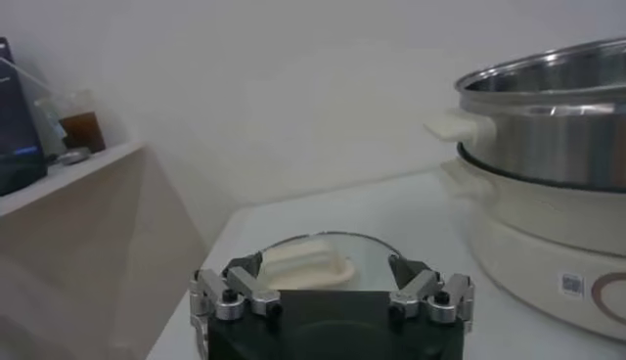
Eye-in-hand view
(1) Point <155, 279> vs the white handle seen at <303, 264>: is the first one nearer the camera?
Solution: No.
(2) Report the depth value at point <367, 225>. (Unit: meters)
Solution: 0.550
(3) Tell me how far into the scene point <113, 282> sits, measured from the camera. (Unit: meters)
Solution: 0.866
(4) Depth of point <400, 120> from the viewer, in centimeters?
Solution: 65.9
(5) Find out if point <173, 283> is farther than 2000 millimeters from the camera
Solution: No.
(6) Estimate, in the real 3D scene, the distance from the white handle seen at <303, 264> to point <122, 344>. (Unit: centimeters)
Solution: 88.4
